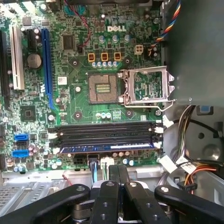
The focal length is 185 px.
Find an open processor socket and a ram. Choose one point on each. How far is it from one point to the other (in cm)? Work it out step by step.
Open processor socket: at (103, 88), depth ≈ 26.7 cm
Ram: at (104, 148), depth ≈ 25.4 cm
Difference in the image plane ≈ 8.4 cm
Depth difference = 26.7 - 25.4 = 1.3 cm
Straight-line distance = √(difference in the image plane² + depth difference²) = √(8.4² + 1.3²) = 8.5 cm
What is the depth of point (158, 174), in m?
0.286
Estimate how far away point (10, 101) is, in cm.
26.7
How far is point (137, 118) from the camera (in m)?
0.273
